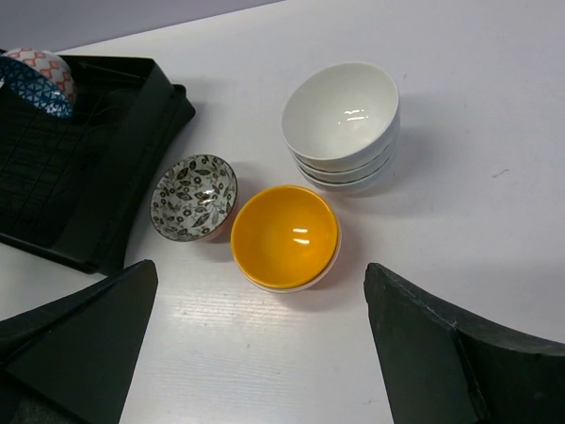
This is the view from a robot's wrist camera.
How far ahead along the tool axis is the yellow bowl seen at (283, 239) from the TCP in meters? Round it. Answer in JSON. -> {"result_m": 0.17}
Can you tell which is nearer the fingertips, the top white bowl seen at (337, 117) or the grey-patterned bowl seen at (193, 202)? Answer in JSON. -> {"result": "top white bowl"}
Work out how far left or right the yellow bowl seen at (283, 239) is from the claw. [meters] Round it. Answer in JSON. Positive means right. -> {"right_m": 0.02}
